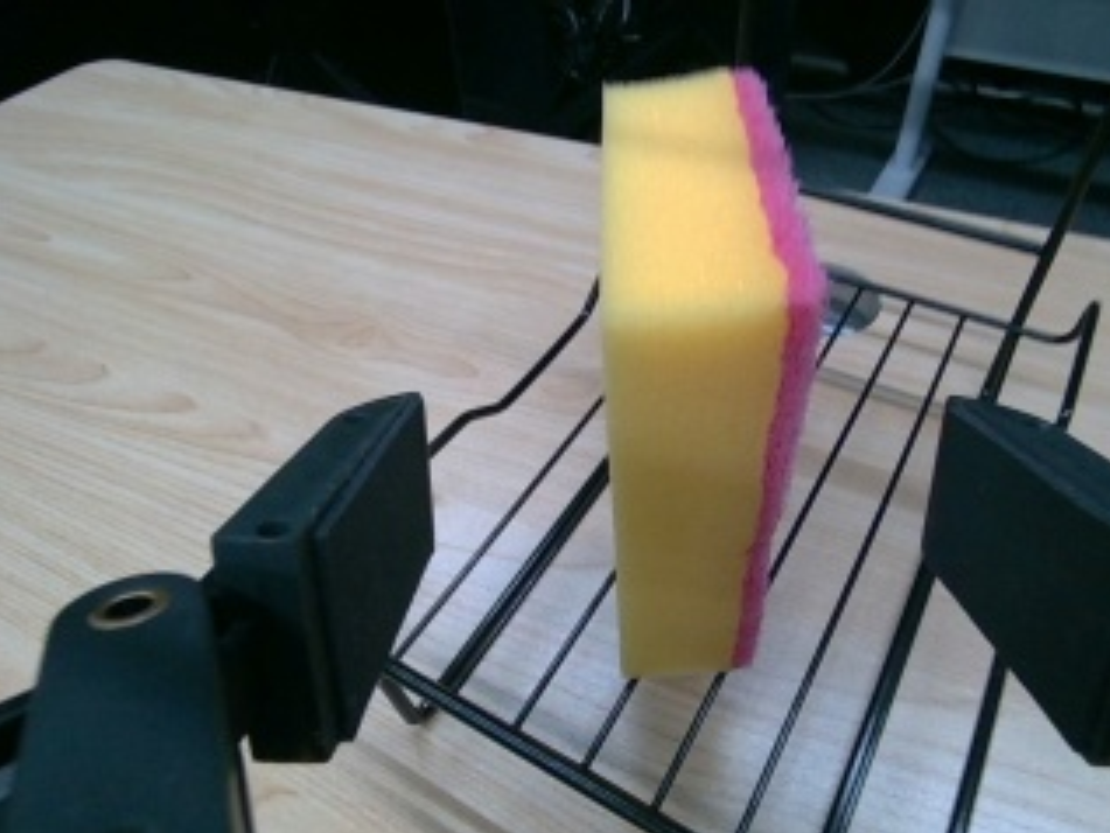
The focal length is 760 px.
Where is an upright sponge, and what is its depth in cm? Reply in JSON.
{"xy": [702, 369], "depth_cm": 10.5}
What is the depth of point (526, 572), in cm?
23.7
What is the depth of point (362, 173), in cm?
41.2
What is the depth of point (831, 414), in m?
0.276
